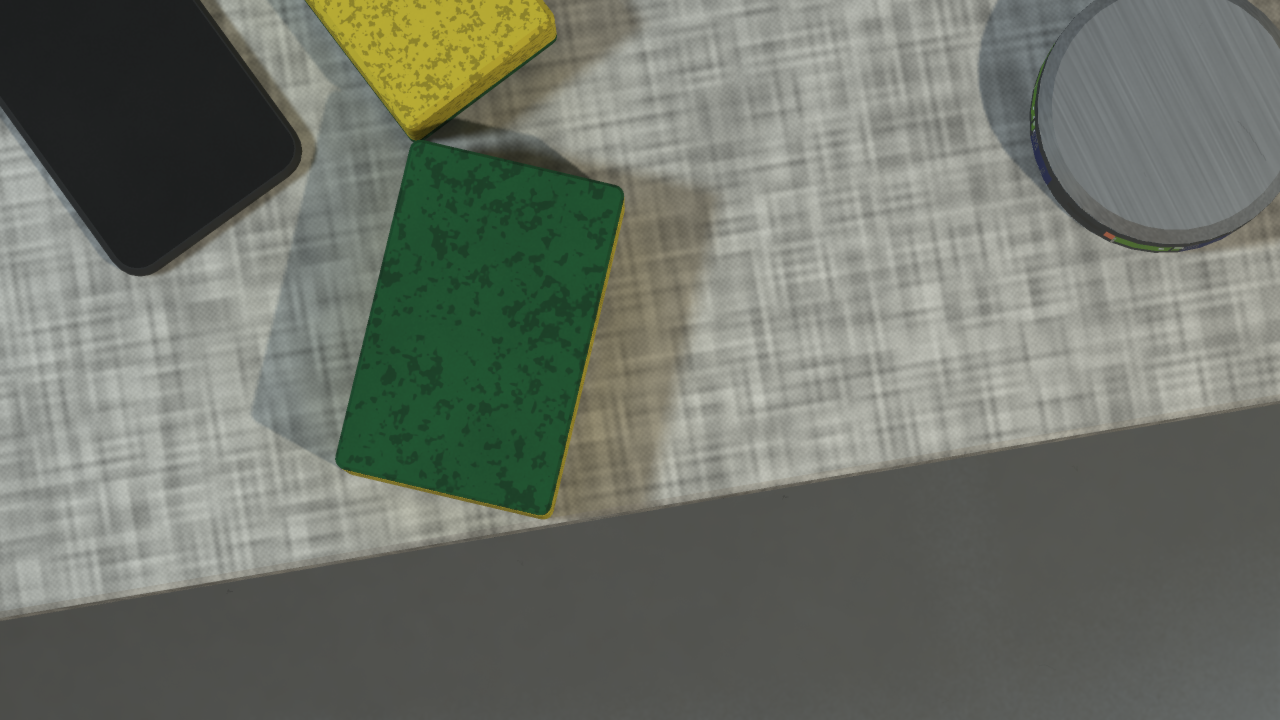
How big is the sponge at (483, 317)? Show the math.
Physical size ≈ 10.7 cm
Endpoints: (441, 495), (520, 163)
Apparent size = √((520 − 441)² + (495 − 163)²) = 341 px
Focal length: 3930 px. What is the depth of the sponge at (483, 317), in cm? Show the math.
Depth = focal length × physical size ÷ apparent size = 3930 × 10.7 ÷ 341 = 123.3 cm
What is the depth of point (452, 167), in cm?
122.9
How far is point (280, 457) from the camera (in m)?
1.262
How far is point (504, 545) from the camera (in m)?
2.177
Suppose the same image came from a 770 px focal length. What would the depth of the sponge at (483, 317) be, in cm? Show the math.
Depth = focal length × physical size ÷ apparent size = 770 × 10.7 ÷ 341 = 24.2 cm
